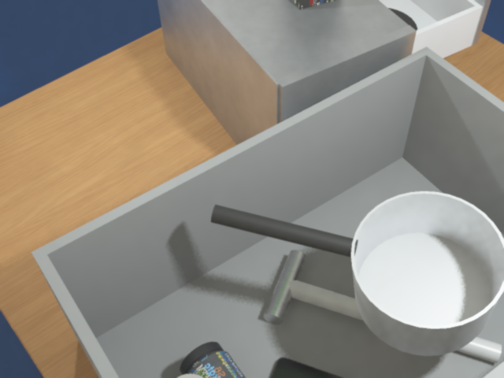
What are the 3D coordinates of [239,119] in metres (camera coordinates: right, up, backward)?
(-0.020, 0.112, -1.039)

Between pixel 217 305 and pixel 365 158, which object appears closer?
pixel 217 305

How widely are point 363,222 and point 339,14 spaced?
13.76 inches

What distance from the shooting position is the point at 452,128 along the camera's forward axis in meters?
0.935

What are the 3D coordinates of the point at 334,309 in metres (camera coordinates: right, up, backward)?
(0.113, -0.166, -0.887)

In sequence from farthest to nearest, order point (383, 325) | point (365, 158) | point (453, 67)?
point (365, 158)
point (453, 67)
point (383, 325)

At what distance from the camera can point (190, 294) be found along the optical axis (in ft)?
3.029

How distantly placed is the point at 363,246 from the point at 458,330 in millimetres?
157

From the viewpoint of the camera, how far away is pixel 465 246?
31.92 inches

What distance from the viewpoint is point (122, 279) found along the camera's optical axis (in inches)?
32.65

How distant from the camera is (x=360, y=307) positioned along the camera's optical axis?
0.769 meters

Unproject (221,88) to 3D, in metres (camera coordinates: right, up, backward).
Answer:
(-0.050, 0.164, -1.055)

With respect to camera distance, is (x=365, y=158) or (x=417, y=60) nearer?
(x=417, y=60)

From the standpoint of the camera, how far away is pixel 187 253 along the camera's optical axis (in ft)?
2.893

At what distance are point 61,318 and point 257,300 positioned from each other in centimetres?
27.7

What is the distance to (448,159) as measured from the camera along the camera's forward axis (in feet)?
3.201

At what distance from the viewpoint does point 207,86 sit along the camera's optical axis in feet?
3.666

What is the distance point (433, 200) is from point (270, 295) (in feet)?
0.914

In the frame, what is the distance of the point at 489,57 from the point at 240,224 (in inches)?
28.90

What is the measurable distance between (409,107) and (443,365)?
37.9 centimetres

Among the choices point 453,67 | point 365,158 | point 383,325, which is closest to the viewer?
point 383,325

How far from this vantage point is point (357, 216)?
3.288 feet

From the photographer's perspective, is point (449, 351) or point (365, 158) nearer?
point (449, 351)
